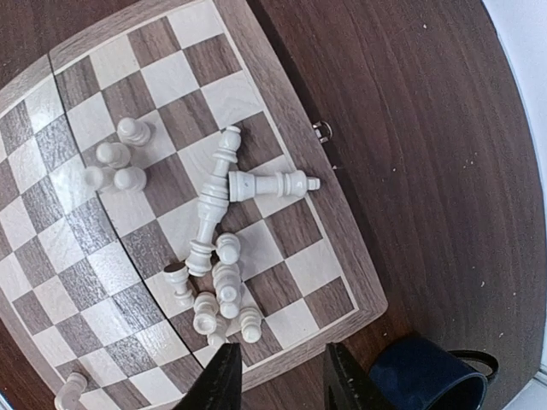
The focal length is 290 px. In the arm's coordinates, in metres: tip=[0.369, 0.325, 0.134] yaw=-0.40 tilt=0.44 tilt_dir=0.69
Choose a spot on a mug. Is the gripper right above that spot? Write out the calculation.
Mug: at (419, 376)
Spot straight below the gripper: (251, 284)
Offset right in the image ≈ 0.126 m
Offset up in the image ≈ -0.087 m
Image right, in the arm's axes = (cos(yaw), sin(yaw)) = (cos(-0.40), sin(-0.40)) = (0.921, -0.389)
Image up, in the arm's axes = (-sin(yaw), cos(yaw)) = (0.389, 0.921)
Move = offset right × image right + offset up × image up = 0.126 × (0.921, -0.389) + (-0.087) × (0.389, 0.921) = (0.082, -0.129) m
New position = tip + move = (0.369, 0.325) + (0.082, -0.129) = (0.451, 0.196) m
Length of the move = √(0.082² + (-0.129)²) = 0.153 m
Lined up (within 0.02 m)? 0.153 ≥ 0.02, so no
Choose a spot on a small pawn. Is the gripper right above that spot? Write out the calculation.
Small pawn: at (133, 131)
Spot straight below the gripper: (251, 284)
Offset right in the image ≈ -0.065 m
Offset up in the image ≈ 0.092 m
Image right, in the arm's axes = (cos(yaw), sin(yaw)) = (cos(-0.40), sin(-0.40)) = (0.921, -0.389)
Image up, in the arm's axes = (-sin(yaw), cos(yaw)) = (0.389, 0.921)
Move = offset right × image right + offset up × image up = -0.065 × (0.921, -0.389) + 0.092 × (0.389, 0.921) = (-0.024, 0.110) m
New position = tip + move = (0.369, 0.325) + (-0.024, 0.110) = (0.345, 0.435) m
Length of the move = √((-0.024)² + 0.110²) = 0.113 m
Lined up (within 0.02 m)? 0.113 ≥ 0.02, so no
